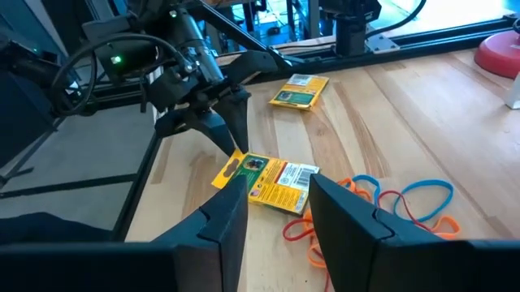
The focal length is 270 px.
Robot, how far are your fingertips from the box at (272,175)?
Approx. 21.2 centimeters.

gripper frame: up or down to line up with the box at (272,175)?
Down.

